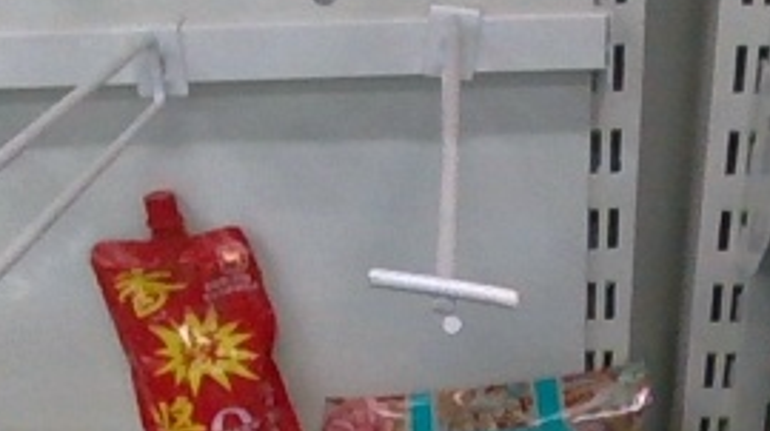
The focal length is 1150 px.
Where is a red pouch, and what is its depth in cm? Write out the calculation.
Pixel: (183, 295)
Edge pixels: (126, 356), (271, 310)
Size in pixels = sqrt((271 - 126)^2 + (356 - 310)^2) = 152 px
Real size ≈ 8.9 cm
Depth = focal length * real size / size in pixels = 1150 * 8.9 / 152 = 67.3 cm
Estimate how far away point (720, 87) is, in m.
0.629
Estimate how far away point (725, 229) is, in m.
0.672
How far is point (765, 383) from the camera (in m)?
0.724
